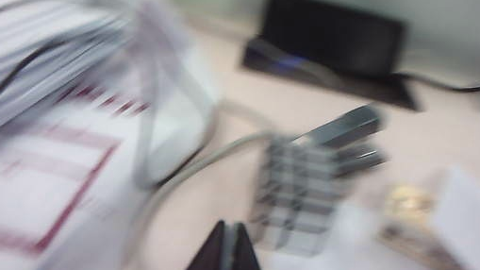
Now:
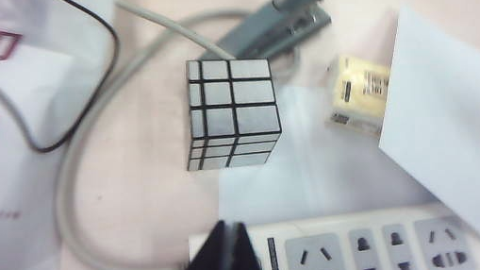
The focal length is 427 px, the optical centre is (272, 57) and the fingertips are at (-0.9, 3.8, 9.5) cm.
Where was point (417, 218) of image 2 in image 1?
out of view
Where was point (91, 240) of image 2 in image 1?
out of view
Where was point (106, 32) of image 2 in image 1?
[202, 122]
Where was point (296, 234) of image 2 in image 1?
out of view
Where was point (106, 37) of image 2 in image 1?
[202, 125]
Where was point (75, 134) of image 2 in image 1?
[163, 186]
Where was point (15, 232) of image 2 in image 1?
[99, 233]
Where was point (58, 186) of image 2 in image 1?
[138, 218]
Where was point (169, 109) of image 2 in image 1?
[236, 194]
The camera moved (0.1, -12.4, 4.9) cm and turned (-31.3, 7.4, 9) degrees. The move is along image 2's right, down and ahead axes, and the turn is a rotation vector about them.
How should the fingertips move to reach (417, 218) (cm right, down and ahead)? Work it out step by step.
Match in image 1: out of view, so can't triangulate
Estimated depth ≈ 28.2 cm
Right of the camera ≈ 9.5 cm
Down from the camera ≈ 10.5 cm
Offset = (right, down, depth) − fingertips = (9.5, 10.5, 28.2) − (-0.9, 3.8, 9.5) = (10.4, 6.7, 18.7) cm
Is that point where the fingertips would close? no
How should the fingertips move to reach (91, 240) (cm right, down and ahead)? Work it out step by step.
Match in image 1: out of view, so can't triangulate
Estimated depth ≈ 26.6 cm
Right of the camera ≈ -11.1 cm
Down from the camera ≈ 11.3 cm
Offset = (right, down, depth) − fingertips = (-11.1, 11.3, 26.6) − (-0.9, 3.8, 9.5) = (-10.2, 7.5, 17.1) cm
Is that point where the fingertips would close? no
